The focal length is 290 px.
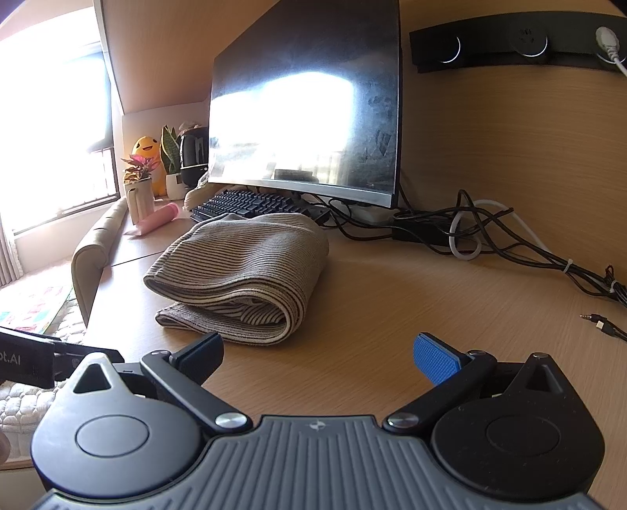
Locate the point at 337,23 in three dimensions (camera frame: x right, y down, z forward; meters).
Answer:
(0.028, -0.363, 0.307)

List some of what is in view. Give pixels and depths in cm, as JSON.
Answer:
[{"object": "folded garment", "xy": [243, 270], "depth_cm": 25.5}]

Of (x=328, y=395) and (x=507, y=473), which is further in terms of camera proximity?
(x=328, y=395)

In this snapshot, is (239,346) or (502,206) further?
(502,206)

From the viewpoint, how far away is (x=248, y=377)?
0.701 feet

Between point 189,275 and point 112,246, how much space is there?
55.4 centimetres

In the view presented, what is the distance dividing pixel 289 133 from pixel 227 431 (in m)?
0.50

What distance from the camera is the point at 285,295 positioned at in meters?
0.24

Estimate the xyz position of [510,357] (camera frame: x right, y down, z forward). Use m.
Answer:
(0.160, 0.071, 0.197)

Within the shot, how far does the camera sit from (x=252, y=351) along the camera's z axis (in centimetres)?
24.3

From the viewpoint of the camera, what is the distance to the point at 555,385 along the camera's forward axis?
6.3 cm

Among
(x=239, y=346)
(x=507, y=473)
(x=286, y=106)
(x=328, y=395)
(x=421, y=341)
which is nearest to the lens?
(x=507, y=473)

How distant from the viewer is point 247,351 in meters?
0.24

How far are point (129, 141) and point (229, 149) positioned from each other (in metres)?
1.43

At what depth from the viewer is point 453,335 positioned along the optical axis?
23.6 cm

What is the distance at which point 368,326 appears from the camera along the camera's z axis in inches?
10.43

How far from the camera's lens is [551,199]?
0.974 ft

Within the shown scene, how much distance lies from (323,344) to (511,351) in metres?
0.17
